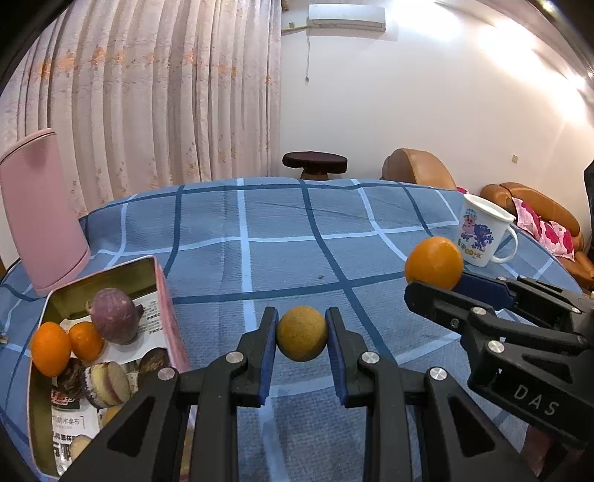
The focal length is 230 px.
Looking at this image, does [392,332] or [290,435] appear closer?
[290,435]

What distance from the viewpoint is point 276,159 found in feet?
7.752

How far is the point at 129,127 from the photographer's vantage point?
0.747 meters

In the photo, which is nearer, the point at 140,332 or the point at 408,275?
the point at 408,275

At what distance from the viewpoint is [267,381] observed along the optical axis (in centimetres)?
7.6

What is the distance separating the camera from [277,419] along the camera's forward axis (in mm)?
125

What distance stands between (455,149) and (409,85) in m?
0.861

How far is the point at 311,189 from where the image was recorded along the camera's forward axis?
37.3 cm

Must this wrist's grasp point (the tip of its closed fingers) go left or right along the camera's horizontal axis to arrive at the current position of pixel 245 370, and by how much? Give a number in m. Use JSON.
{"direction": "left", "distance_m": 0.019}

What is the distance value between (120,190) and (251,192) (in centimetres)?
91.9

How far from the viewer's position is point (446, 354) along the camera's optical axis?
165mm

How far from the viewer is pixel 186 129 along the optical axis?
1066 mm

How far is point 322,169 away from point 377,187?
1688 mm

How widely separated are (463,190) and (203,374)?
2304 mm

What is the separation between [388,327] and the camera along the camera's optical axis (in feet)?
0.647

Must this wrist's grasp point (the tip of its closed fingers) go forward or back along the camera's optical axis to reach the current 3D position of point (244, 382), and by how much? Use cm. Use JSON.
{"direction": "back", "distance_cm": 6.1}

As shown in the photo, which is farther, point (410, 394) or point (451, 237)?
point (451, 237)

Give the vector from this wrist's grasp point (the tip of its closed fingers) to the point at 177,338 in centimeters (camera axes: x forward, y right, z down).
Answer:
(1.7, -9.2, 2.8)

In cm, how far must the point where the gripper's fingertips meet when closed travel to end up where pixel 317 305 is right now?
9.3

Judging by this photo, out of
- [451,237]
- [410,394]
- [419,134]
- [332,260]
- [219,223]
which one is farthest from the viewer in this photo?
[419,134]

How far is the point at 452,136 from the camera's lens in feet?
5.969

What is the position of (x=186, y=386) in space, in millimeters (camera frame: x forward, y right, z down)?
(64, -40, 46)

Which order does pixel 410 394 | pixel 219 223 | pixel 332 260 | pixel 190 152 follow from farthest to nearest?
pixel 190 152 > pixel 219 223 > pixel 332 260 > pixel 410 394

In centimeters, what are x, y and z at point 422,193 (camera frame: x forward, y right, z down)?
(41.3, 25.6, -13.0)

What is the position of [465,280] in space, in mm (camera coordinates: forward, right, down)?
(121, 109, 16)

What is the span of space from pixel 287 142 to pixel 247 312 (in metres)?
2.534

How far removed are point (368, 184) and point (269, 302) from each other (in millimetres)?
300
